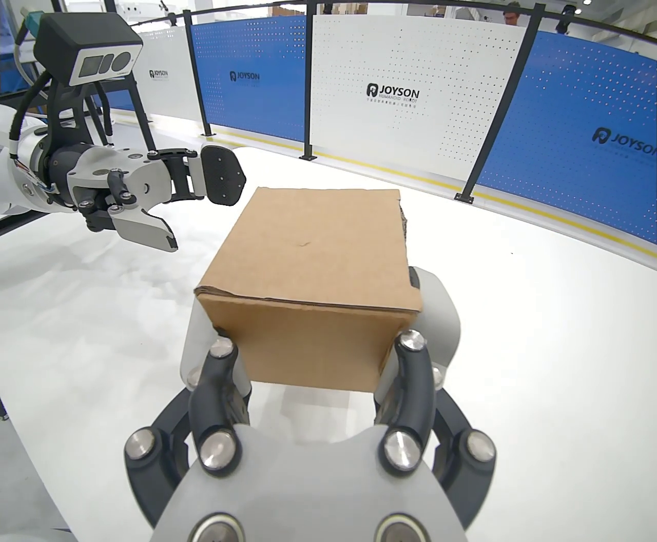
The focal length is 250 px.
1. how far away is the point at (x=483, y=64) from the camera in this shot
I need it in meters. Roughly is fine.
1.41
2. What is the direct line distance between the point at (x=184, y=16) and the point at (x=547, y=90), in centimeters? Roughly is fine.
281
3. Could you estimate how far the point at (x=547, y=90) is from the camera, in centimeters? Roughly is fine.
131
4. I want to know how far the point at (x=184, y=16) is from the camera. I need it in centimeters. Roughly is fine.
192
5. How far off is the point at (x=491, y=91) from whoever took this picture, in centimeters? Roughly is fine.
147
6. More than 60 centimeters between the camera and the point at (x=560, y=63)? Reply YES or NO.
YES.
